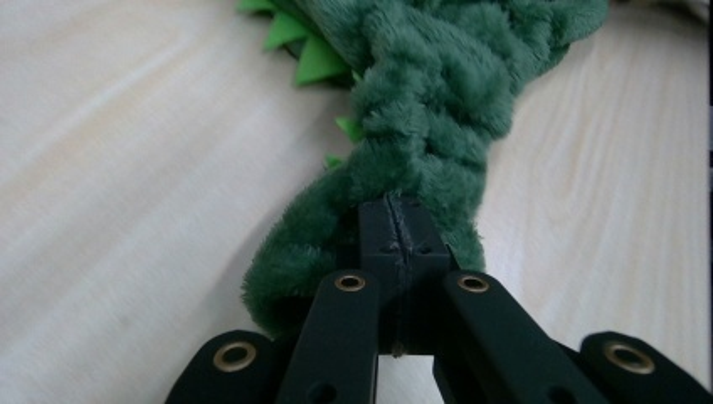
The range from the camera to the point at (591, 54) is 20 centimetres.
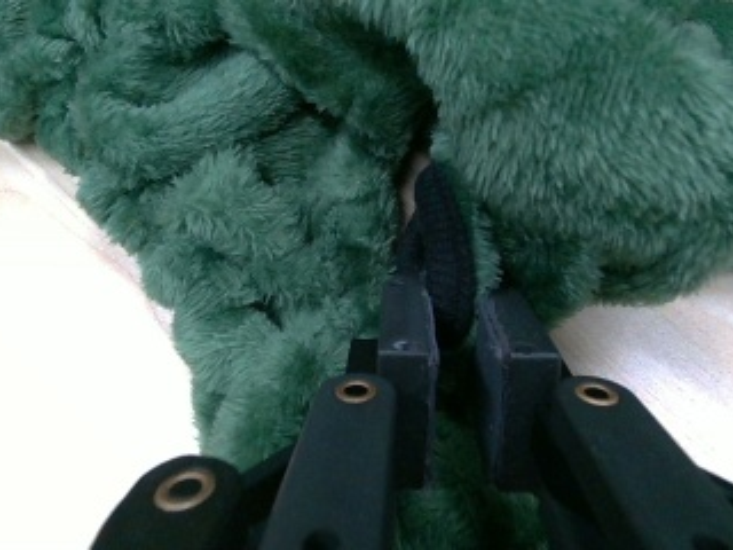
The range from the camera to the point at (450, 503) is 8 centimetres.
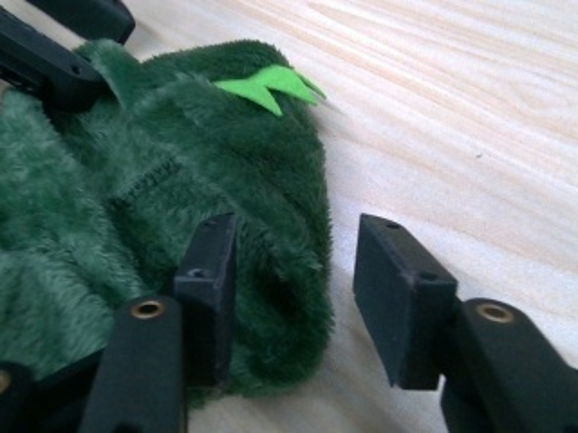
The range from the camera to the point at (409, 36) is 17 centimetres.
